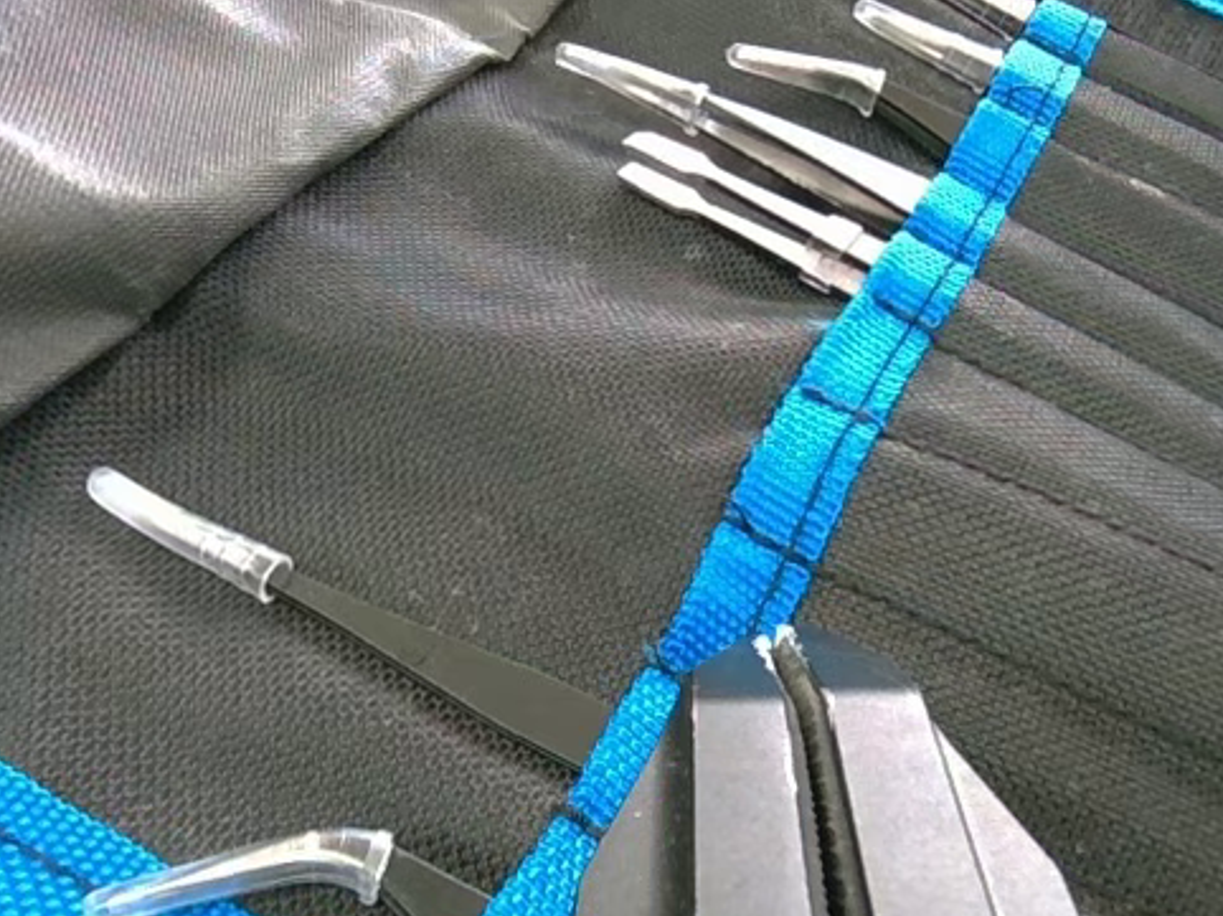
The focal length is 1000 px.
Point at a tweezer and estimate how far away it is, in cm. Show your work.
Pixel: (559, 719)
Endpoints: (95, 471), (595, 740)
Size in pixels = √((595 - 95)² + (740 - 471)²) = 568 px
Physical size ≈ 6.5 cm
Depth = focal length × physical size / size in pixels = 1000 × 6.5 / 568 = 11.4 cm
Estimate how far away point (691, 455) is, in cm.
12.6
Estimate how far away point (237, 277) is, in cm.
12.9
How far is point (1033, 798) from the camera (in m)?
0.109
